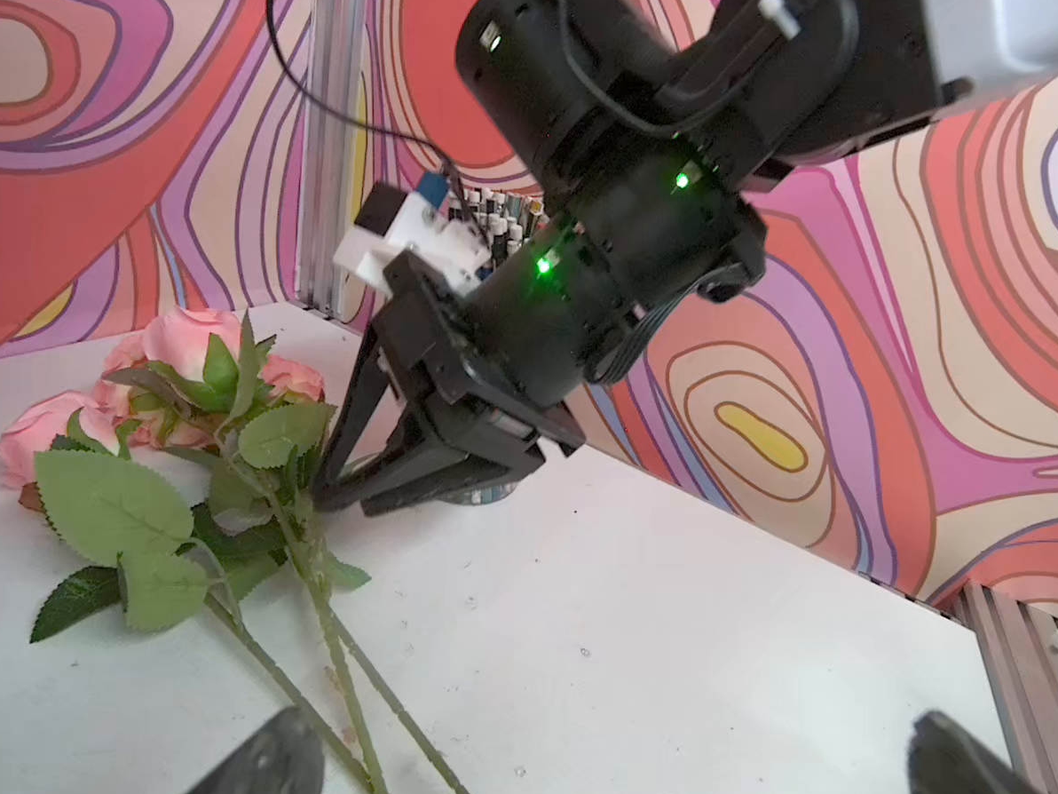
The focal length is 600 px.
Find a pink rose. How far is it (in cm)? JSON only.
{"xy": [34, 431], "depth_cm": 31.3}
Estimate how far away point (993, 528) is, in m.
0.513
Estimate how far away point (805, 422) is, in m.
0.549
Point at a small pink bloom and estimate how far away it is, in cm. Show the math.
Position in the image: (176, 338)
Endpoints: (141, 340), (239, 348)
Size in pixels = √((239 - 141)² + (348 - 340)²) = 98 px
Physical size ≈ 5.8 cm
Depth = focal length · physical size / size in pixels = 600 · 5.8 / 98 = 35.5 cm
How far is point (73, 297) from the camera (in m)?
0.478
